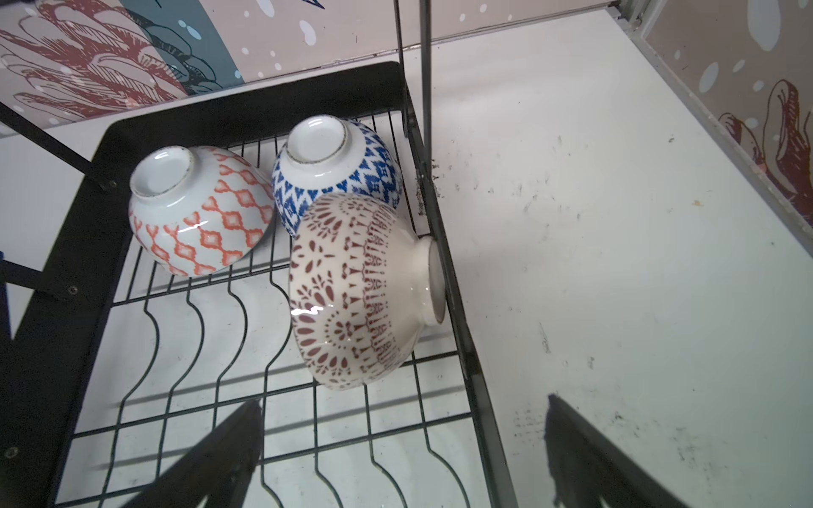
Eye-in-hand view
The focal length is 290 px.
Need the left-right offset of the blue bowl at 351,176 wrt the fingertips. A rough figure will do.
left by 4 centimeters
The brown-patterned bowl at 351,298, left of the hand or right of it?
left
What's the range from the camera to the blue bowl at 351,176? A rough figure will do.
approximately 21 centimeters
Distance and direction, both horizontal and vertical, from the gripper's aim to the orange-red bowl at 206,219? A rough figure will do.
left by 15 centimeters, up by 1 centimeter
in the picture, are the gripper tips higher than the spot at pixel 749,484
yes
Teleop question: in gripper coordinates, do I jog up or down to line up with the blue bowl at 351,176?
up
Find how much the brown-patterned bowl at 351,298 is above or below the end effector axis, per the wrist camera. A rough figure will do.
up by 1 centimeter
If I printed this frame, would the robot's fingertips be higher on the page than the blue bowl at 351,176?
no
